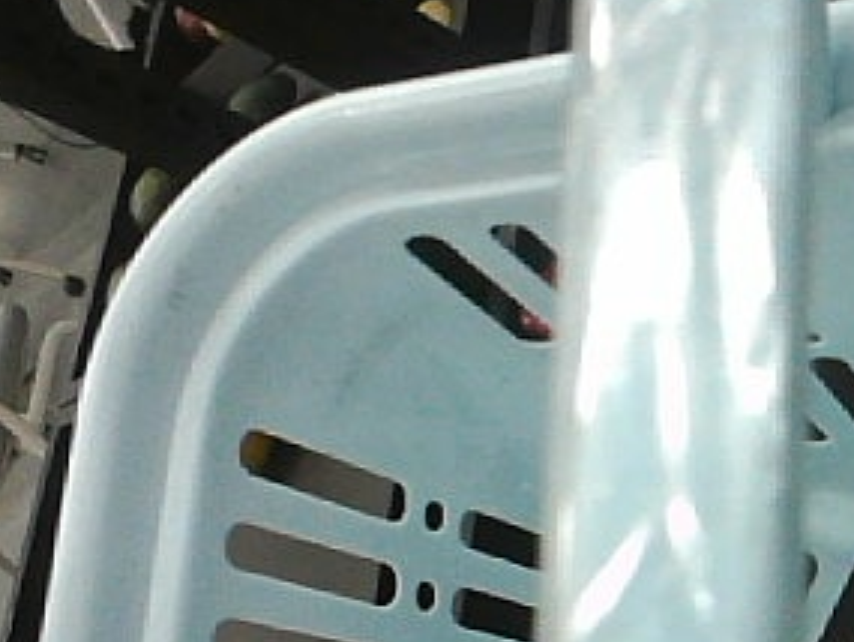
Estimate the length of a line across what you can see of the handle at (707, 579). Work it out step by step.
Real size ≈ 1.4 cm
Edge pixels: (545, 570), (797, 585)
Size in the image = √((797 − 545)² + (585 − 570)²) = 252 px
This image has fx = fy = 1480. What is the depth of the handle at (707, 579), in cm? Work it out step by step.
Distance = focal length × real size / size in the image = 1480 × 1.4 / 252 = 8.2 cm
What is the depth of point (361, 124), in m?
0.221
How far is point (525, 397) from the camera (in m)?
0.295
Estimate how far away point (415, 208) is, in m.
0.229
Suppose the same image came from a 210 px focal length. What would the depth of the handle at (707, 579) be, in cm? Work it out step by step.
Distance = focal length × real size / size in the image = 210 × 1.4 / 252 = 1.2 cm
